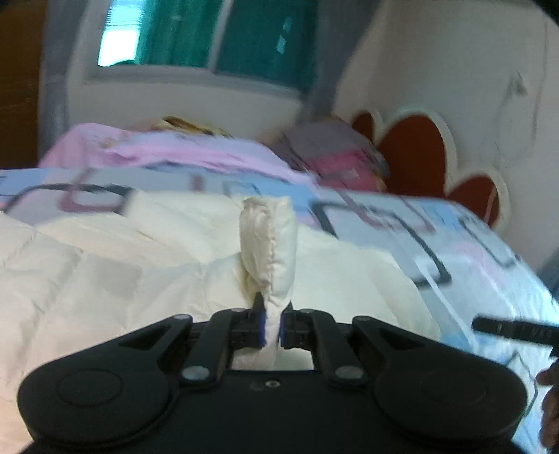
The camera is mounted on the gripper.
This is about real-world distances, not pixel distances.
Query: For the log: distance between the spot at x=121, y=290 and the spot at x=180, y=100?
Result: Approximately 155.0 centimetres.
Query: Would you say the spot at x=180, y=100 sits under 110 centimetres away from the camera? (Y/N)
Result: N.
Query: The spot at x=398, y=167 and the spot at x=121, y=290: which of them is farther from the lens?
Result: The spot at x=398, y=167.
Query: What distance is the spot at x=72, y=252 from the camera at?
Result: Approximately 20.8 centimetres.
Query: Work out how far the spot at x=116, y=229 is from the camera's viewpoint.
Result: Approximately 25.2 centimetres.
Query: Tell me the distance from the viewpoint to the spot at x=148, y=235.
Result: Approximately 26.3 centimetres.
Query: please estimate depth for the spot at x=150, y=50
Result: Approximately 116.3 centimetres.
